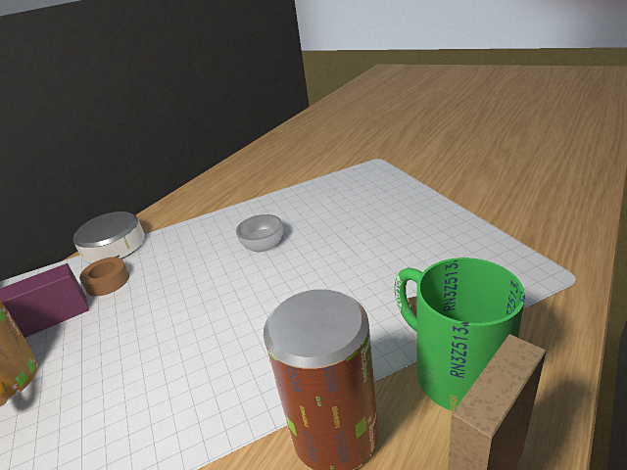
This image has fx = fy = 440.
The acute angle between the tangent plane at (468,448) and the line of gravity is 0 deg.
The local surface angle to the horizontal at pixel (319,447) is 90 deg.
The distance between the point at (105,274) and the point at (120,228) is 6.4 centimeters.
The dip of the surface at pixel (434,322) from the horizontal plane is 90 deg.
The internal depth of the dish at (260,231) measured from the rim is 1.9 centimeters.
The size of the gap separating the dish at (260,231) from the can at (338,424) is 22.4 centimeters.
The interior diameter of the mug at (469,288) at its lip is 6.8 centimeters.
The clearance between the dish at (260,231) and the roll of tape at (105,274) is 14.1 centimeters.
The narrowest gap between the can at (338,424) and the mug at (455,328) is 4.7 centimeters.
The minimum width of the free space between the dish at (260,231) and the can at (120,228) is 14.2 centimeters.
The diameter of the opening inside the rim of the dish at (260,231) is 5.3 centimeters.
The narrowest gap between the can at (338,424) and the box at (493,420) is 5.8 centimeters.
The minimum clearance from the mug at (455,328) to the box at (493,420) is 1.9 centimeters.
